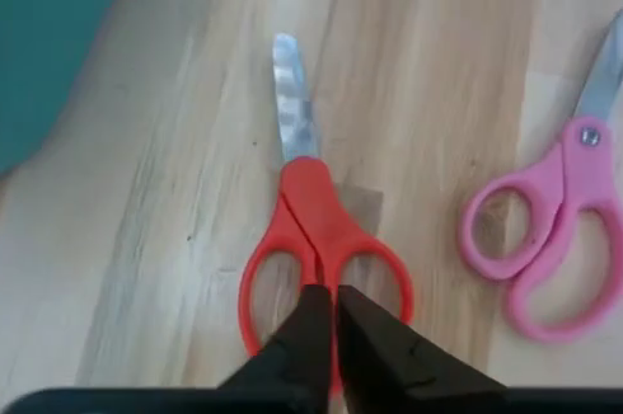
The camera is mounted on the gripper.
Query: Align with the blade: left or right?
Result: Left
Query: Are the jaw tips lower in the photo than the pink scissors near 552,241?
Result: Yes
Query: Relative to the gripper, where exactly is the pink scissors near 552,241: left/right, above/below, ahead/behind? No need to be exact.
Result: Right by 7 centimeters, up by 1 centimeter, forward by 3 centimeters
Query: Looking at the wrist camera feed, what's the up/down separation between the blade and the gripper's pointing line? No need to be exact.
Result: Up by 5 centimeters
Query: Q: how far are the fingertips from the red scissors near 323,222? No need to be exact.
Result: 3 centimeters
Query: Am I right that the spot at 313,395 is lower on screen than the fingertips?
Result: Yes
